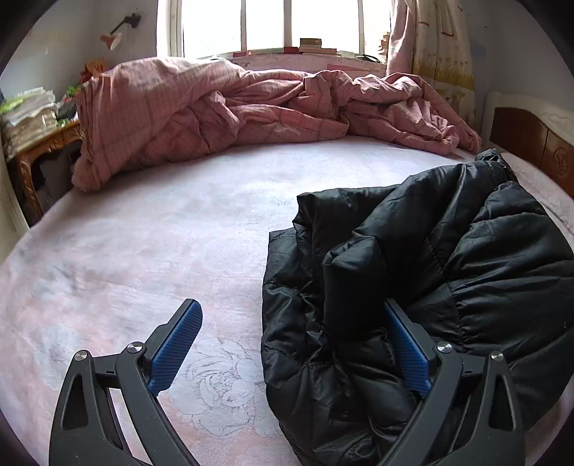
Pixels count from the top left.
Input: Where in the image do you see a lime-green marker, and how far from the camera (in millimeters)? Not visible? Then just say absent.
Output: absent
Input: So how far away from us is the pale pink bed sheet at (150, 229) in this picture (millimeters)? Number only. Not visible? Then just say absent.
Output: 231
Input: How far do you reckon the crumpled pink duvet at (233, 111) is from the point at (266, 98) (millimeters)? Number only. Not visible? Then just say absent.
Output: 120
Input: The black quilted puffer jacket at (412, 272) and the point at (165, 68): which is further from the camera? Not visible? Then just say absent.
Output: point at (165, 68)
Input: How far back from the point at (281, 280) is the point at (343, 180) along the optical axis (millimeters)? Number only.
Output: 211
